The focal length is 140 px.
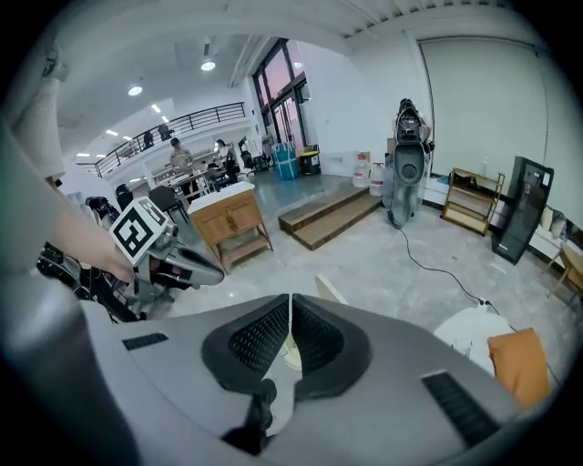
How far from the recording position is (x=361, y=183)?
7.163 ft

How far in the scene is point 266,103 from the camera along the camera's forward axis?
4.415 metres

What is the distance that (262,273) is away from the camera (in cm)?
131.6

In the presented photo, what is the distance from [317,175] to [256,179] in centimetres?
211.2

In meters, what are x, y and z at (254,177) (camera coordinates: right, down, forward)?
(-1.360, -1.872, 4.683)

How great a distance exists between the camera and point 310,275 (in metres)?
1.193

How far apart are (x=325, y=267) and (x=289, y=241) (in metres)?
0.591

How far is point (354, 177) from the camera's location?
223.7 centimetres

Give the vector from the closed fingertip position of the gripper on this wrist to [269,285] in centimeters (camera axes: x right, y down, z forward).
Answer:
(-20.3, 44.3, 107.6)

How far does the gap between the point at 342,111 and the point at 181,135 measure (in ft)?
21.415

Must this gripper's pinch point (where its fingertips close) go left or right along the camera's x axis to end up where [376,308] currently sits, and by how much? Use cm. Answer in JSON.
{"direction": "right", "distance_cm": 59.4}

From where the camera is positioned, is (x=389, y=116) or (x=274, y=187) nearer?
(x=389, y=116)

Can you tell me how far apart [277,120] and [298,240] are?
17.006 ft

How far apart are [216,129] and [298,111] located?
423.8cm

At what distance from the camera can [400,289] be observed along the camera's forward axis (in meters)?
0.857

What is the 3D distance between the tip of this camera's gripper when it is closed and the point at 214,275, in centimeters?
17.5

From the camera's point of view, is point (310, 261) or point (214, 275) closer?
point (214, 275)

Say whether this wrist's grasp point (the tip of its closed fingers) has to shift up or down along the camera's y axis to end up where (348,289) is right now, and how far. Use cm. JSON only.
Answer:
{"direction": "down", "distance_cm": 41.4}

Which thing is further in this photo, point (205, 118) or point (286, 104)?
point (205, 118)

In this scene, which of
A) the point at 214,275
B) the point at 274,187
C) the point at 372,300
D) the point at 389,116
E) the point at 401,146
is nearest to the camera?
the point at 214,275

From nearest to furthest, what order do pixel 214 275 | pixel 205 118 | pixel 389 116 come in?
pixel 214 275 → pixel 389 116 → pixel 205 118

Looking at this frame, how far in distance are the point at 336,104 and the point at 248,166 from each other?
515.8cm

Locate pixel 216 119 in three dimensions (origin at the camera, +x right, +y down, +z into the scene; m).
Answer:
(-3.538, -5.134, 4.914)

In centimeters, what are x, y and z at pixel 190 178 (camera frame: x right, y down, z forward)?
(-181.6, -91.7, 206.0)

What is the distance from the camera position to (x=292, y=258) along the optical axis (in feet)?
4.627

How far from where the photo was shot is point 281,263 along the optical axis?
138.9cm

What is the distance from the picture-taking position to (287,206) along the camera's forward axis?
6.181 feet
